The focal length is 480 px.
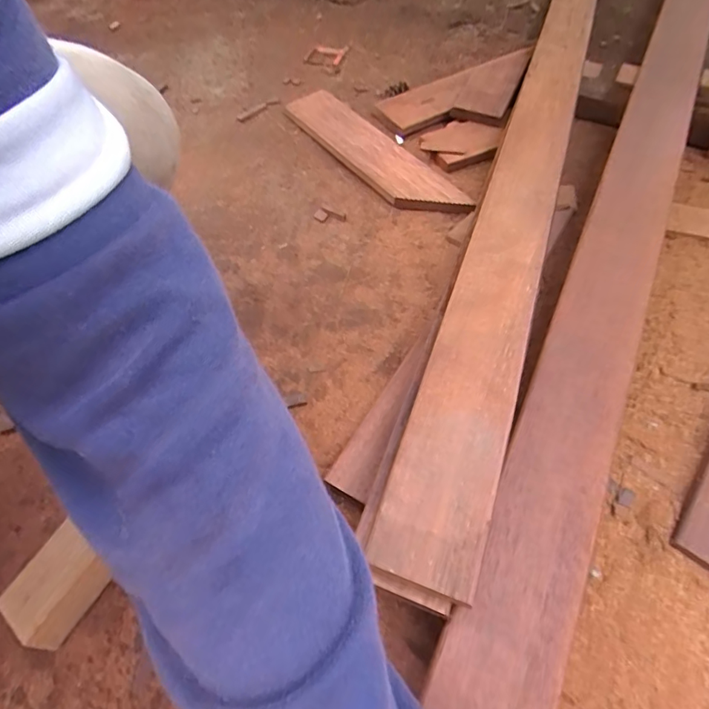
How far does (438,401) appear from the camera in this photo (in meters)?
0.45

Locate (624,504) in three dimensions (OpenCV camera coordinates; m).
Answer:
(0.272, 0.151, 0.492)

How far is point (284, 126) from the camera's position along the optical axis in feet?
2.71

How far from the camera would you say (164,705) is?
1.351ft

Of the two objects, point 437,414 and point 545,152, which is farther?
point 545,152

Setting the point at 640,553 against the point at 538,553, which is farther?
the point at 640,553

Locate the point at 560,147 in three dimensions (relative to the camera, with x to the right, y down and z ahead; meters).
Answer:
(0.283, -0.284, 0.658)

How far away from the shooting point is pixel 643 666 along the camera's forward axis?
417 millimetres

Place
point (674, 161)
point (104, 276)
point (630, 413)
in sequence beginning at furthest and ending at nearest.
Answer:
point (674, 161)
point (630, 413)
point (104, 276)

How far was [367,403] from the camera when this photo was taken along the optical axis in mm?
564

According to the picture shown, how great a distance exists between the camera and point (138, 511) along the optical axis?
0.18 meters

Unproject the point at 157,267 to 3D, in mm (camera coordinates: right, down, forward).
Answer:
(-74, -33, 181)

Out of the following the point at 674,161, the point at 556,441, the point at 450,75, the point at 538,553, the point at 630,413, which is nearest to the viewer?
the point at 538,553

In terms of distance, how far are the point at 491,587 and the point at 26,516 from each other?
0.46 metres

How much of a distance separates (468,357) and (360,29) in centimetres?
87.7

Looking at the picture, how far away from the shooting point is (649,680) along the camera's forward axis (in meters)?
0.41

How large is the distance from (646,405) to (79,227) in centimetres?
59.0

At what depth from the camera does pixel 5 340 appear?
0.535 ft

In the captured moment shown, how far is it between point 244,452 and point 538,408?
36.2 centimetres

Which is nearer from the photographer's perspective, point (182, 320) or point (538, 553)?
point (182, 320)

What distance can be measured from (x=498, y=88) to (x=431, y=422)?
71.2cm

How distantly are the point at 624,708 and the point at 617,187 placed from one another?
0.59 meters

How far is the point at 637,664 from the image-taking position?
0.42m
